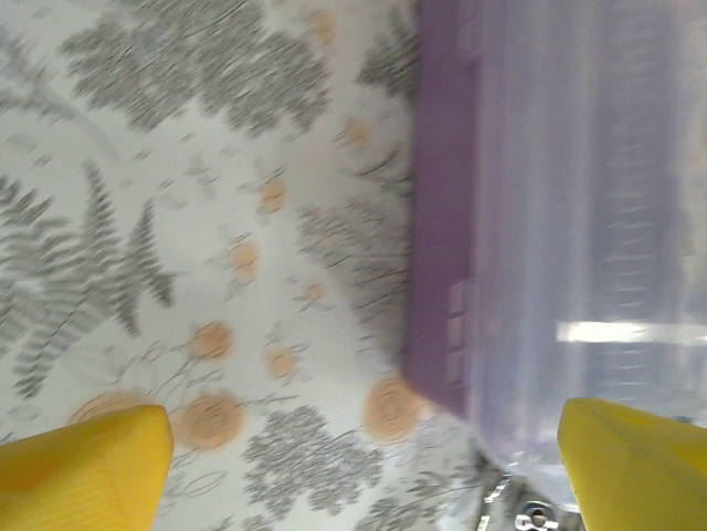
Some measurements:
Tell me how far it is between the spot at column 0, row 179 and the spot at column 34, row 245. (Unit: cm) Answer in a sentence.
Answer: That's roughly 2.8 cm.
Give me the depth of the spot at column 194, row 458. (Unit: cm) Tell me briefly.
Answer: Roughly 20.7 cm from the viewpoint.
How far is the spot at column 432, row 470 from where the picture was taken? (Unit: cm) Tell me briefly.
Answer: Close to 27.5 cm.
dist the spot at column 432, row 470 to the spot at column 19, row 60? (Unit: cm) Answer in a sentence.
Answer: It's about 30.0 cm.
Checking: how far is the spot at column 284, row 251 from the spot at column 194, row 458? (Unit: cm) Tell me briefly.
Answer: Roughly 11.0 cm.
